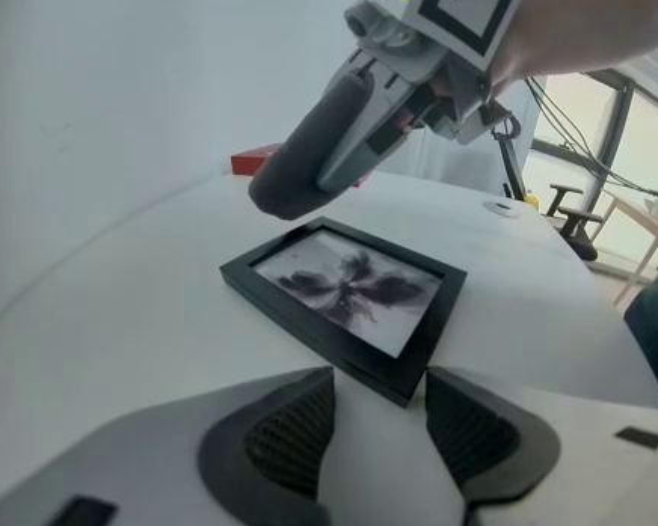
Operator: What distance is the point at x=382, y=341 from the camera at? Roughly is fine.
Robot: 5 in
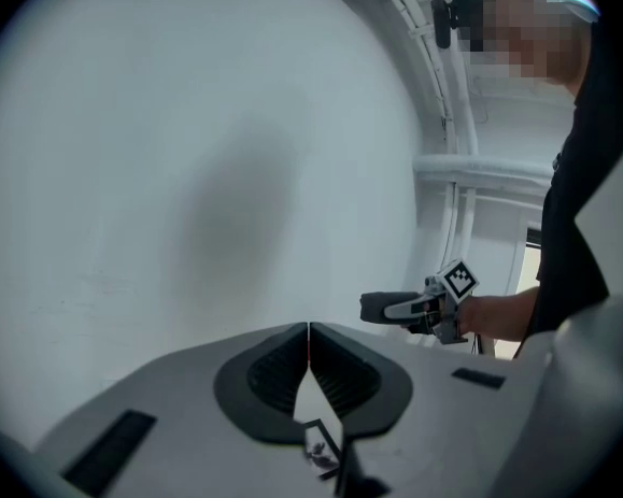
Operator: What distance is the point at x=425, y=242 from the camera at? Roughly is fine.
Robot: 59 in
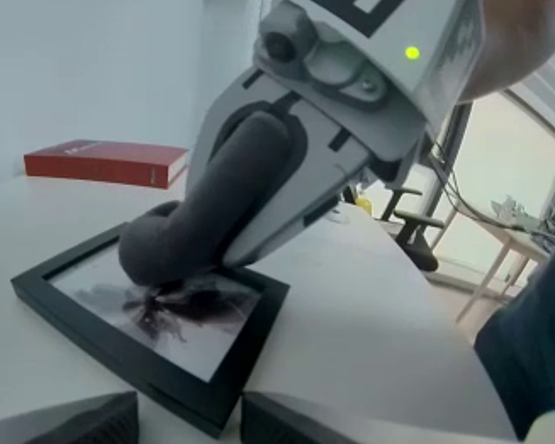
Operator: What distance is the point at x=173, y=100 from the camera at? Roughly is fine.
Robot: 42 in
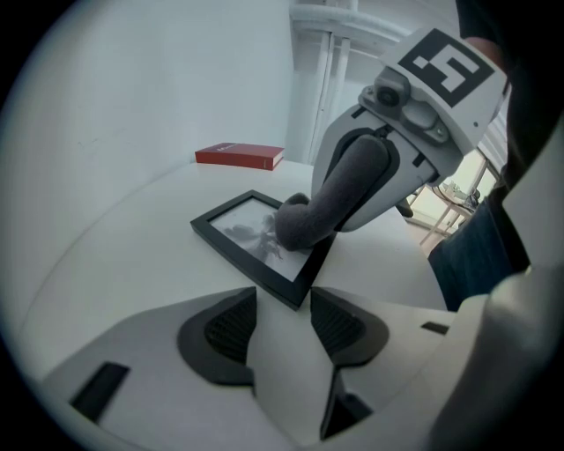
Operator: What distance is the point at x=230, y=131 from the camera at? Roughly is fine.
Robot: 19 in
